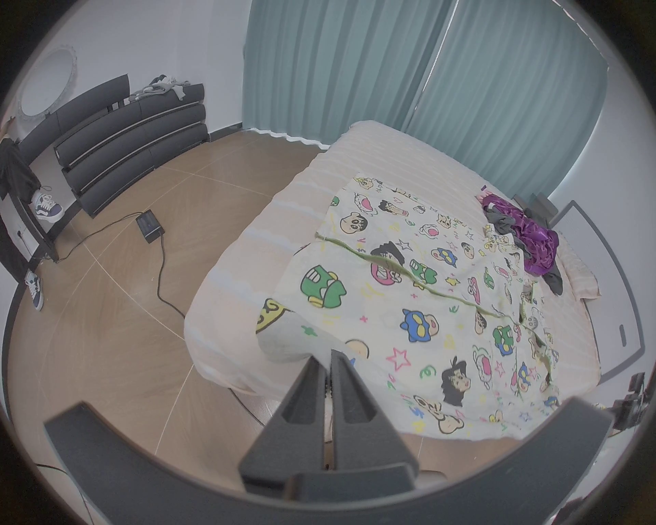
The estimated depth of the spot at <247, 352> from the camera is 5.8 inches.
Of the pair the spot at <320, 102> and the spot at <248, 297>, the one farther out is the spot at <320, 102>.
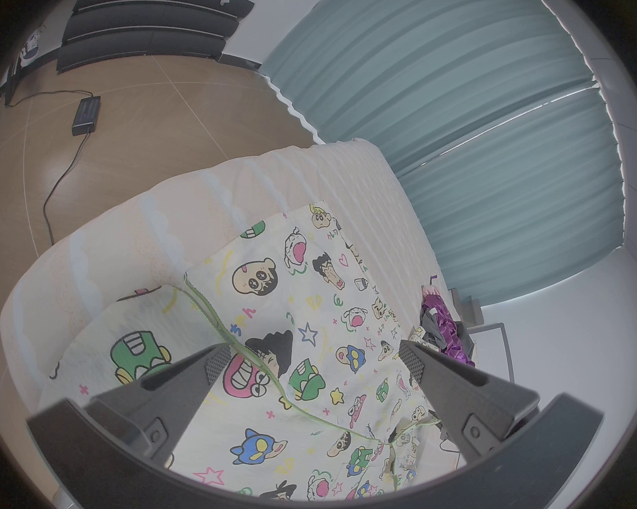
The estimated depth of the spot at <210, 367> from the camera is 2.7 inches.
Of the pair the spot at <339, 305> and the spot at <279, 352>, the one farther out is the spot at <339, 305>.
